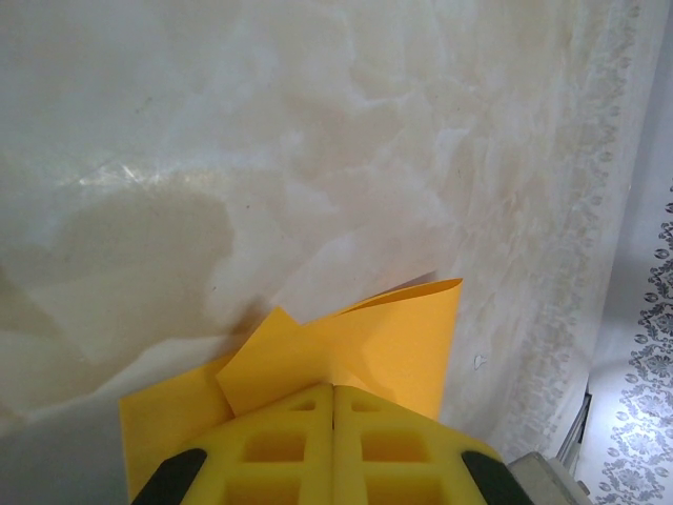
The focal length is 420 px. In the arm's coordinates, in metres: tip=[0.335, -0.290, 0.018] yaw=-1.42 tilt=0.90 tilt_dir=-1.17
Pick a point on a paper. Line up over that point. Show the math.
Paper: at (395, 337)
Spot straight below the gripper: (318, 400)
Error right in the image ≈ 0.028 m
Error up in the image ≈ 0.008 m
Image right, in the arm's axes = (cos(yaw), sin(yaw)) = (cos(-1.42), sin(-1.42)) = (0.150, -0.989)
Image up, in the arm's axes = (-sin(yaw), cos(yaw)) = (0.989, 0.150)
Move = error right · image right + error up · image up = 0.028 · (0.150, -0.989) + 0.008 · (0.989, 0.150) = (0.012, -0.026) m
Goal = tip + move = (0.335, -0.290) + (0.012, -0.026) = (0.347, -0.316) m
Distance to move = √(0.012² + (-0.026)²) = 0.029 m
Lined up before the move (within 0.02 m)? 0.029 ≥ 0.02, so no
